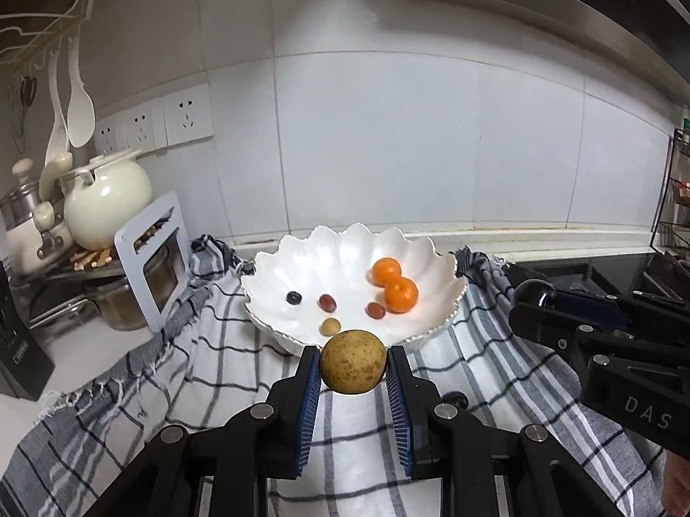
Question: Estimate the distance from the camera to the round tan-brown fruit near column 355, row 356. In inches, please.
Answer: about 4.3 inches

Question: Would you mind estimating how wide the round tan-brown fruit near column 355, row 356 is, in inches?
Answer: about 1.0 inches

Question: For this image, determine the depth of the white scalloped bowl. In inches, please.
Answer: about 18.9 inches

